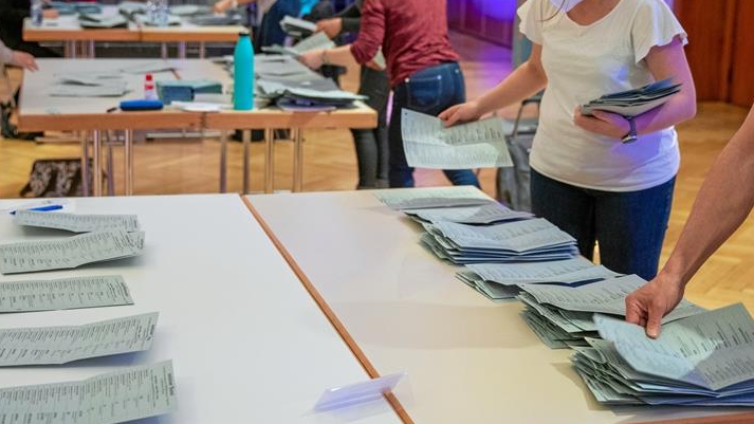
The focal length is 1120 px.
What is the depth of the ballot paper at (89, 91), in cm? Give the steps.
Endpoints: (51, 90), (128, 92)
Real size ≈ 28.9 cm
Size in pixels = √((128 − 51)² + (92 − 90)²) = 77 px
Depth = focal length × real size ÷ size in pixels = 1120 × 28.9 ÷ 77 = 420.4 cm
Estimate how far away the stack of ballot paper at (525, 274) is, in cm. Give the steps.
Endpoints: (466, 283), (615, 273)
Real size ≈ 28.0 cm
Size in pixels = √((615 − 466)² + (283 − 273)²) = 149 px
Depth = focal length × real size ÷ size in pixels = 1120 × 28.0 ÷ 149 = 210.5 cm
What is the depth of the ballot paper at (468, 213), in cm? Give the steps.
Endpoints: (418, 222), (528, 212)
Real size ≈ 24.8 cm
Size in pixels = √((528 − 418)² + (222 − 212)²) = 110 px
Depth = focal length × real size ÷ size in pixels = 1120 × 24.8 ÷ 110 = 252.5 cm
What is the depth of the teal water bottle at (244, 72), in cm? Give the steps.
Endpoints: (243, 33), (243, 110)
Real size ≈ 27.4 cm
Size in pixels = 110 − 33 = 77 px
Depth = focal length × real size ÷ size in pixels = 1120 × 27.4 ÷ 77 = 398.5 cm
